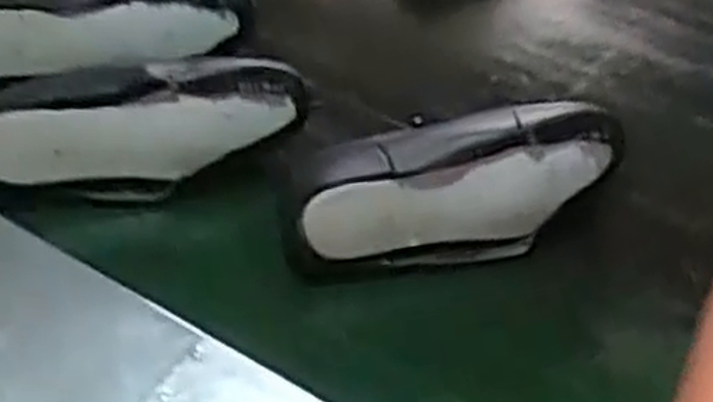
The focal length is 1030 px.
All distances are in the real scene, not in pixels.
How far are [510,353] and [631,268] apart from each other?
128mm

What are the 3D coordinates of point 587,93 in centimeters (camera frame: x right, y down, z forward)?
(22.0, -10.3, 96.7)

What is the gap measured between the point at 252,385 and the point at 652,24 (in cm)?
56.5

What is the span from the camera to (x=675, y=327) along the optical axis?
0.75 meters

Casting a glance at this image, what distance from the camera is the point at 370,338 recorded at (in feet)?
2.49

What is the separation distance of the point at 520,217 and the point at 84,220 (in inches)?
13.95

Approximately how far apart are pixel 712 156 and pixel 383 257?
1.063 ft

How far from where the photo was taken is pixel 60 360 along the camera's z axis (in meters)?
0.71

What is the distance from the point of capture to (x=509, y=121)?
806mm

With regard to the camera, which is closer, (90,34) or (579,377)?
(579,377)

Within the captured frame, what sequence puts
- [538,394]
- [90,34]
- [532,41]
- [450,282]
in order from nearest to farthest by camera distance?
[538,394] < [450,282] < [90,34] < [532,41]

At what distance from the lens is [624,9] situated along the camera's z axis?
1.04 m

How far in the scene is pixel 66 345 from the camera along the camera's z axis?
71.9cm

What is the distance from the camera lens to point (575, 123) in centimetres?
80.9

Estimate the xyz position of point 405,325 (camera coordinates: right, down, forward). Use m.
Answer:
(0.037, 0.094, 0.772)

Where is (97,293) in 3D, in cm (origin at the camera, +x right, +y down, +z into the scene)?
(-18.3, 6.6, 74.5)

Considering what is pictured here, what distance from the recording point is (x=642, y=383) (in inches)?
28.58

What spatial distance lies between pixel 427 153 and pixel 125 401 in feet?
0.93

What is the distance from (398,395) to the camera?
2.365ft

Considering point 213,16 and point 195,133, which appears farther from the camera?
point 213,16

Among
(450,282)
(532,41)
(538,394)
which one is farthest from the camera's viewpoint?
(532,41)

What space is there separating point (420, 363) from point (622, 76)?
0.38 metres

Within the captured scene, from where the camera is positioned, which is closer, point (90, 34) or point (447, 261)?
point (447, 261)
